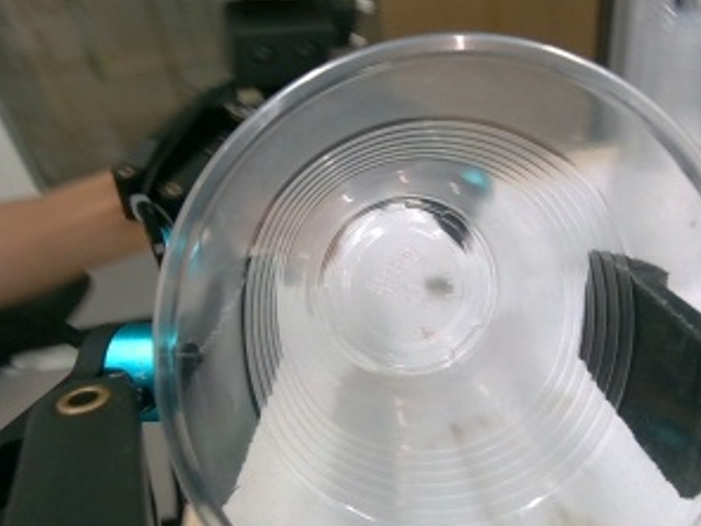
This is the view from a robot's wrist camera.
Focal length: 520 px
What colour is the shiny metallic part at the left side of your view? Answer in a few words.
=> Bright turquoise blue
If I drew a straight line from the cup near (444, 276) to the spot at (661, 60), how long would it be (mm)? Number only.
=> 268
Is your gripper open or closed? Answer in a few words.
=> Open, with fingers apart
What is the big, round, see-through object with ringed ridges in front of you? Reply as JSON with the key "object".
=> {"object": "clear plastic cup"}
